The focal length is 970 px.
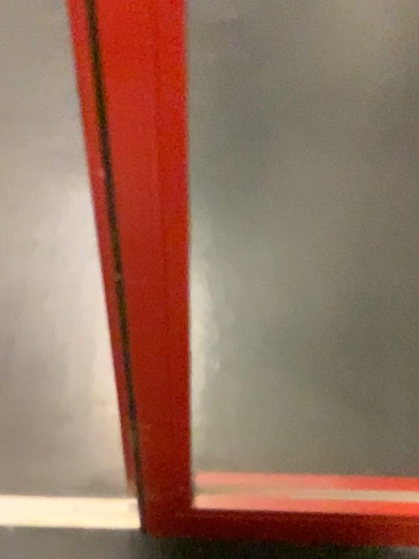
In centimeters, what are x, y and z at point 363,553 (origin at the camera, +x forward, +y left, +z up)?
(128, -21, -37)

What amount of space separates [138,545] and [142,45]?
81 centimetres

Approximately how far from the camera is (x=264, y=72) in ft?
6.46

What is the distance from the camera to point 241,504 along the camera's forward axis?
1.23 metres

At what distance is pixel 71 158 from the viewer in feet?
5.87

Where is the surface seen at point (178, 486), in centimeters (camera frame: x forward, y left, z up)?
(116, 4, -25)

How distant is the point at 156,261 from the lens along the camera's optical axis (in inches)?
33.7

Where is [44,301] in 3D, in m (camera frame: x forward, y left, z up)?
(1.57, 0.27, -0.04)

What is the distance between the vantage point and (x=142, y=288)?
34.9 inches

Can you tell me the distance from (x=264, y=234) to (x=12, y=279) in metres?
0.44

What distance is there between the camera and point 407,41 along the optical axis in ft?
6.73

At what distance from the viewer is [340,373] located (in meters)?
1.49

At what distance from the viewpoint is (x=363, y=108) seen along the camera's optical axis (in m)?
1.91

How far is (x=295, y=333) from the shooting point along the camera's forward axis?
5.06ft
